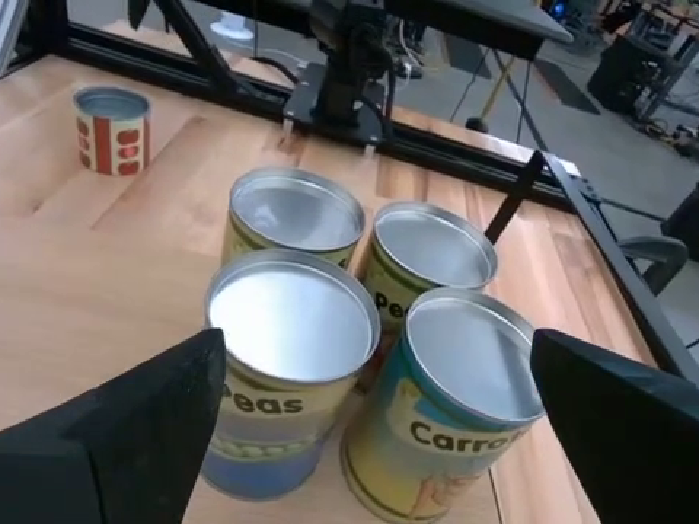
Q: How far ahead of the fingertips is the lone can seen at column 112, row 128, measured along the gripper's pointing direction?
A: 32.7 centimeters
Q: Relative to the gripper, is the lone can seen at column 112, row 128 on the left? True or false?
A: true
